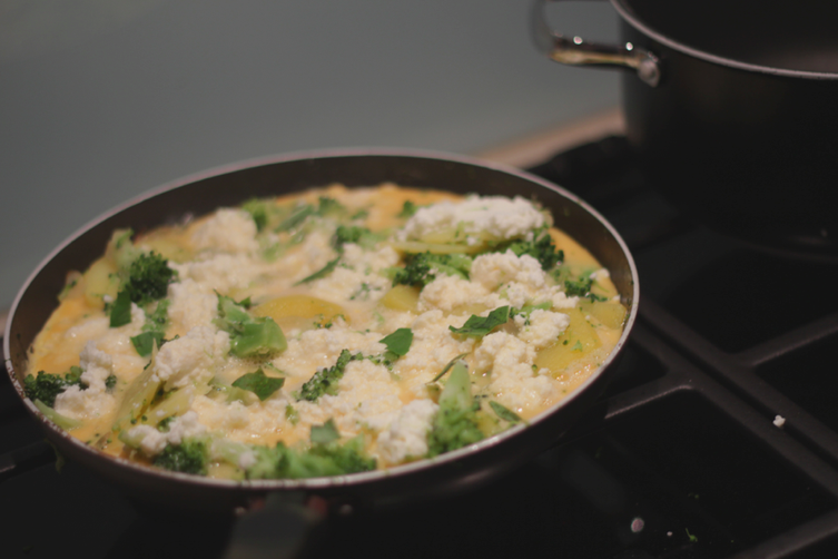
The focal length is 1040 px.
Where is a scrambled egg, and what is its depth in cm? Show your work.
Location: (324, 332)
Endpoints: (30, 368), (618, 296)
Size in the image = sqrt((618 - 30)**2 + (368 - 296)**2) = 592 px
Real size ~ 25.1 cm
Distance from the camera = focal length * real size / size in the image = 1040 * 25.1 / 592 = 44.1 cm
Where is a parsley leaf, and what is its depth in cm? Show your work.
Location: (483, 323)
Endpoints: (455, 333), (509, 313)
Size in the image = sqrt((509 - 455)**2 + (333 - 313)**2) = 58 px
Real size ~ 2.4 cm
Distance from the camera = focal length * real size / size in the image = 1040 * 2.4 / 58 = 43.0 cm
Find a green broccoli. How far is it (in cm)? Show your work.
Location: (302, 457)
Endpoints: (214, 451), (373, 458)
Size in the image = sqrt((373 - 214)**2 + (458 - 451)**2) = 159 px
Real size ~ 5.7 cm
Distance from the camera = focal length * real size / size in the image = 1040 * 5.7 / 159 = 37.3 cm
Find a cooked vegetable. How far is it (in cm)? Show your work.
Location: (455, 414)
Endpoints: (447, 451), (464, 363)
Size in the image = sqrt((464 - 447)**2 + (451 - 363)**2) = 90 px
Real size ~ 3.3 cm
Distance from the camera = focal length * real size / size in the image = 1040 * 3.3 / 90 = 38.1 cm
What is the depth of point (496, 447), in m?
0.365
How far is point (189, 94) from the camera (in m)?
0.618
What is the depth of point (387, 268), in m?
0.483
